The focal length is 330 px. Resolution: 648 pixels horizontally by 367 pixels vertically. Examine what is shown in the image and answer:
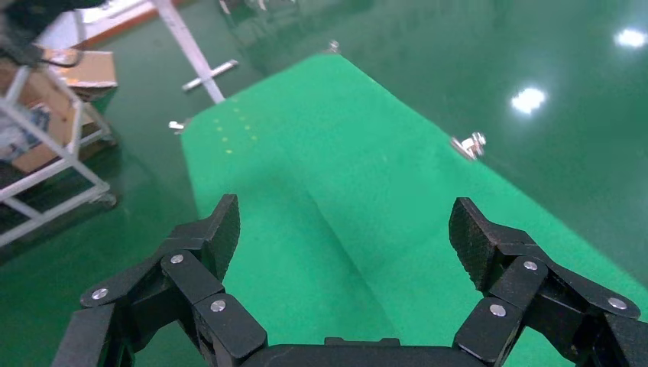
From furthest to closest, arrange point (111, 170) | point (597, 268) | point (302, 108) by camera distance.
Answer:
point (111, 170)
point (302, 108)
point (597, 268)

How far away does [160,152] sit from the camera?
2380 millimetres

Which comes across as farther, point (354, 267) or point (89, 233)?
point (89, 233)

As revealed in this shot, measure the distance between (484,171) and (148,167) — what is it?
2278 mm

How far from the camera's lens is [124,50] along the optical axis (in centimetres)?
415.3

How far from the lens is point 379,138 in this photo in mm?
821

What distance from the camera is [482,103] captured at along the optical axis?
180.7cm

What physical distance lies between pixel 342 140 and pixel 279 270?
0.367 m

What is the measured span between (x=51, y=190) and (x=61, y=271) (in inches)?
25.20

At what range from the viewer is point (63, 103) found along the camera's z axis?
6.864ft

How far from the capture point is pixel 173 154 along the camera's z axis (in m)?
2.318

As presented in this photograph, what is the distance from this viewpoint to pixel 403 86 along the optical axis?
217.6cm

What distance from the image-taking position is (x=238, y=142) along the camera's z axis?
101.6 cm

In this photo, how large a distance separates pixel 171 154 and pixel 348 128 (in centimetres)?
184.4

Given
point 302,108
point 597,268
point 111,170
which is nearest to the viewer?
point 597,268

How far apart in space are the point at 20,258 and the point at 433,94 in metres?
2.835

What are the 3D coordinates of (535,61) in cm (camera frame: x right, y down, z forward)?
(117.7, -70.7, 185.9)

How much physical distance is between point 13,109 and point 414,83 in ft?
7.045

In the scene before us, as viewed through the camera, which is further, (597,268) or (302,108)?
(302,108)

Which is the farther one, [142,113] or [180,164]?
[142,113]

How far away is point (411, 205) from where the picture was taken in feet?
2.213

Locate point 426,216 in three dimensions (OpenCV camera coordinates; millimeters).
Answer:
(195, 57, 646)

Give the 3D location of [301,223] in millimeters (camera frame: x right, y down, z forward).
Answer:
(-55, 81, 743)
